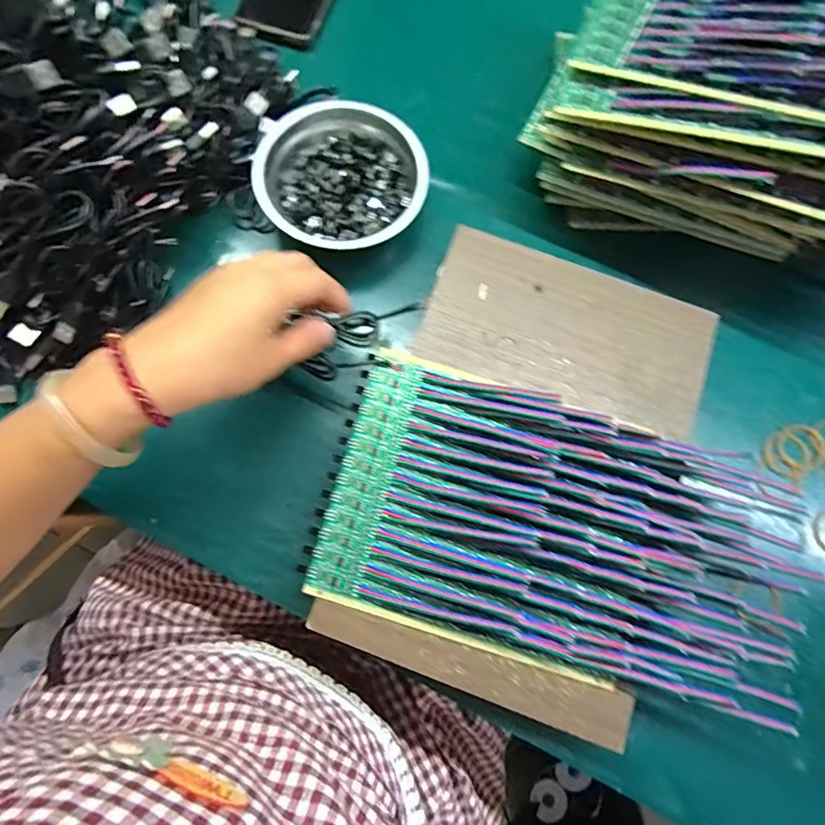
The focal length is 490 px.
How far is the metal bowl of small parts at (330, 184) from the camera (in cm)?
38.9
